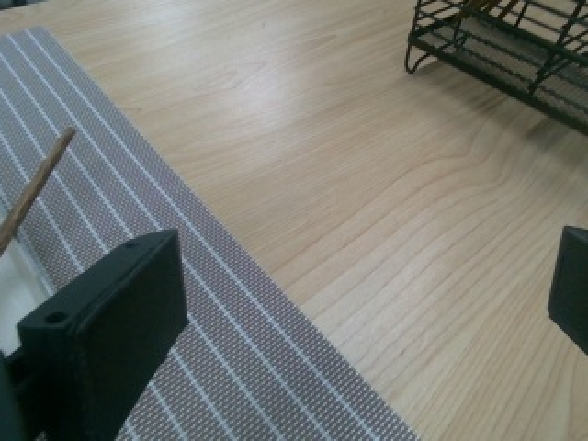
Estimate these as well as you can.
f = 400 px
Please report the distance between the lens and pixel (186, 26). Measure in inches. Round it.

~13 inches

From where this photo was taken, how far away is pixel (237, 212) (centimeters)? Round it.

~22 centimeters

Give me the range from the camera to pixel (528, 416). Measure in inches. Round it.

~6 inches

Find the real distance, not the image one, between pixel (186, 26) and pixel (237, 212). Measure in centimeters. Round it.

~21 centimeters

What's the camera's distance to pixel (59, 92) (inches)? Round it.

~11 inches

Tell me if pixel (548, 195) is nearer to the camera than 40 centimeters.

yes

